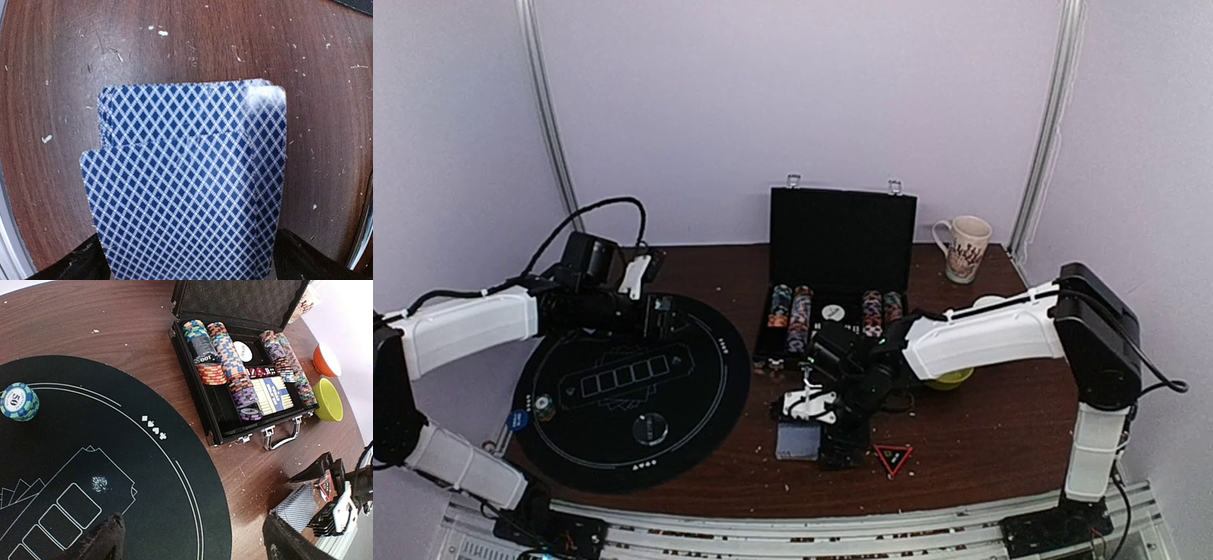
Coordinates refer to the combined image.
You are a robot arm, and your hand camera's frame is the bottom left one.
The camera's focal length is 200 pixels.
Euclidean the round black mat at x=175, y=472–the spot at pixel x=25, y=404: 192 millimeters
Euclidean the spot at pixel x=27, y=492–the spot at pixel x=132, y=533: 132 millimeters
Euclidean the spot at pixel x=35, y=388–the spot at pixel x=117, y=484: 163 millimeters
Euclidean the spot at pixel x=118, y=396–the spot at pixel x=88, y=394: 39 millimeters
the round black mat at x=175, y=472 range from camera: 240 millimeters
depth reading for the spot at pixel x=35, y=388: 193 millimeters
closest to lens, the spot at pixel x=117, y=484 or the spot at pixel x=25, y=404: the spot at pixel x=25, y=404
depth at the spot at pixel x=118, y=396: 239 millimeters
